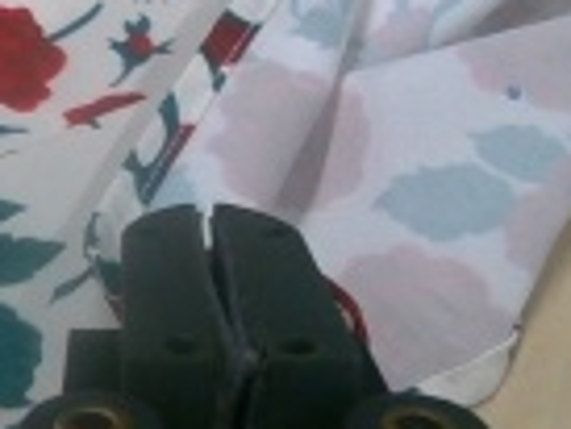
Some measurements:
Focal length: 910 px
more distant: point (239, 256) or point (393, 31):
Point (393, 31)
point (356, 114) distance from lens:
18.9 centimetres
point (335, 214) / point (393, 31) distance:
5.0 centimetres
